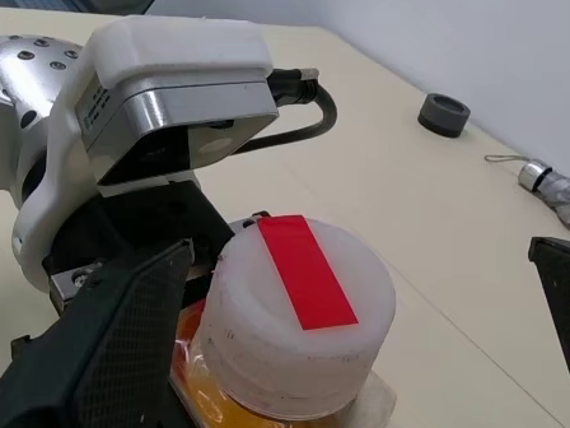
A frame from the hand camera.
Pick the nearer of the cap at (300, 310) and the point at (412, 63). The cap at (300, 310), by the look of it.
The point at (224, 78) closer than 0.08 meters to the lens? No.
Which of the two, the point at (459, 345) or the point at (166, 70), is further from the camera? The point at (459, 345), it's more distant.
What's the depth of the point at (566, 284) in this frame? It's 0.088 meters away.
